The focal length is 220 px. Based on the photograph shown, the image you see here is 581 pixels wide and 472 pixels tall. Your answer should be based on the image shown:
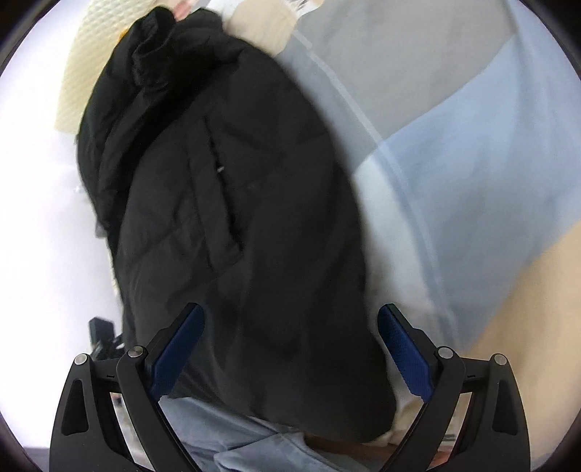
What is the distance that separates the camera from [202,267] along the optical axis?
0.146m

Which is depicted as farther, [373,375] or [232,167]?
[232,167]

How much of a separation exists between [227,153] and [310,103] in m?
0.073

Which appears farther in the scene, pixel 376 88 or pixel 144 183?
pixel 144 183

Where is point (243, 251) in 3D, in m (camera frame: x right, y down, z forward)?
(-0.026, 0.006, 0.129)

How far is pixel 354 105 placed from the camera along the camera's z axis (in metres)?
0.120

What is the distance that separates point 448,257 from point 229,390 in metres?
0.162

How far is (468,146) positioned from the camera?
86 mm

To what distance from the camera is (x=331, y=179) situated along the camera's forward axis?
11.5 centimetres

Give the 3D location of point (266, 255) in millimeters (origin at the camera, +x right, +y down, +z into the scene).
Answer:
(-12, 7, 120)

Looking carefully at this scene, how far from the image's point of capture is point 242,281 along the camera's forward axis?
0.409 ft

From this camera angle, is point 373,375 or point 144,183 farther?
point 144,183

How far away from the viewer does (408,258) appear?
0.115m

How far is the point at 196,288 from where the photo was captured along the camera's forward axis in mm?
145

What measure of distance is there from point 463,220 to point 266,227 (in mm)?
112

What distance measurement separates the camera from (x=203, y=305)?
13.7cm

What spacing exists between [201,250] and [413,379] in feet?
0.486
